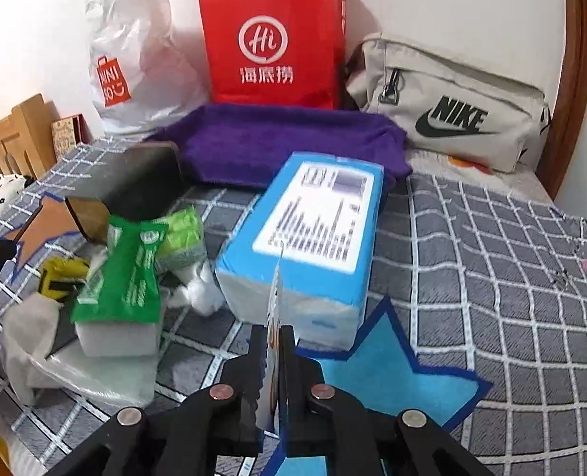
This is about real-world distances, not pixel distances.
From pixel (117,211) to pixel (153,351) it is 14.5 cm.
Measured point to point, pixel (119,355) and pixel (449,172) are 44.2 cm apart.
The distance between the camera and pixel (117,211) comes out to 23.5 cm.
Along the camera's viewing axis, pixel (172,311) is 20.7 cm out.
